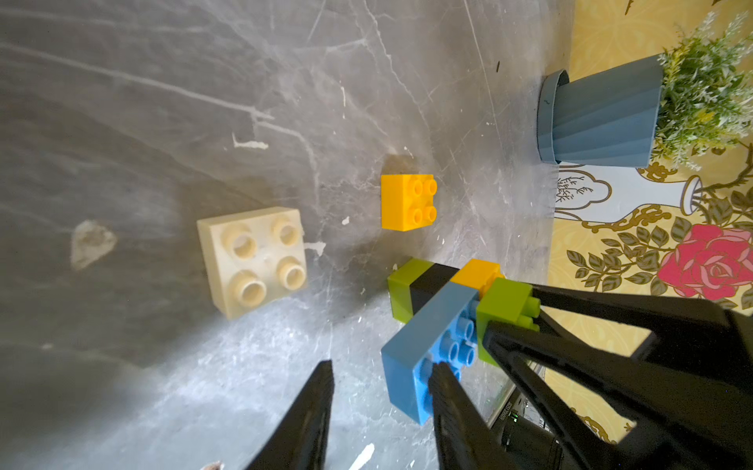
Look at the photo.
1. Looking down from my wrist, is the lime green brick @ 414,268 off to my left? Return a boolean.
False
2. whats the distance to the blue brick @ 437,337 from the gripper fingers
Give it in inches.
1.5 inches
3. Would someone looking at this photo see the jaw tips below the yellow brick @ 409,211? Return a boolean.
True
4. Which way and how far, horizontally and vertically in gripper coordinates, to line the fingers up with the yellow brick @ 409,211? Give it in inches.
0.7 inches to the right, 1.1 inches up
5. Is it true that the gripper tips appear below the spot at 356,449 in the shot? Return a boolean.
False
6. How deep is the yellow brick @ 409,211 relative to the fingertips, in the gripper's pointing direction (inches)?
3.2 inches
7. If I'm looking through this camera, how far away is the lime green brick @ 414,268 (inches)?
7.2 inches
